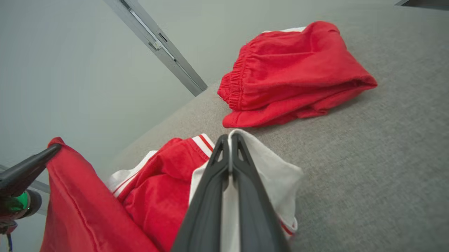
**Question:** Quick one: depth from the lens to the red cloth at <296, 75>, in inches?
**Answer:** ~6.5in

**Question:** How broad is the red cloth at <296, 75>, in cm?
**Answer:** ~15.1cm

